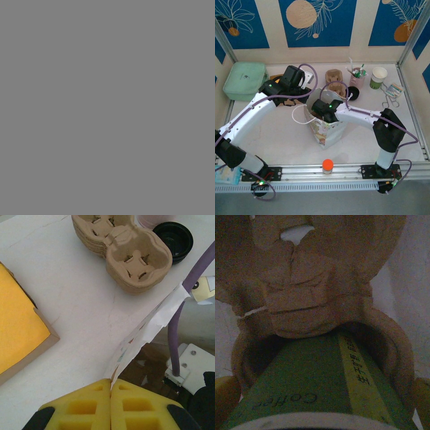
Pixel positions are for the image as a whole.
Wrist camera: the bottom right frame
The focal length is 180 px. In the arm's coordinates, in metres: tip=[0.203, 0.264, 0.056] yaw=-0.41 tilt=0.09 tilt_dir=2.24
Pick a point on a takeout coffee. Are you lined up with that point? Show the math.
Takeout coffee: at (317, 394)
Going straight down, the gripper lands at: (331, 341)
Gap right in the image ≈ -0.001 m
Gap up in the image ≈ 0.025 m (measured in the arm's xy plane; from this camera angle, the point appears below the landing spot)
Image right, in the arm's axes = (cos(yaw), sin(yaw)) = (cos(-0.41), sin(-0.41)) = (0.917, -0.399)
Image up, in the arm's axes = (-sin(yaw), cos(yaw)) = (0.399, 0.917)
Move = gap right × image right + gap up × image up = -0.001 × (0.917, -0.399) + 0.025 × (0.399, 0.917) = (0.009, 0.023) m
Goal = tip + move = (0.203, 0.264) + (0.009, 0.023) = (0.212, 0.287) m
Length of the move = √(0.009² + 0.023²) = 0.025 m
Lined up (within 0.02 m)? 0.025 ≥ 0.02, so no
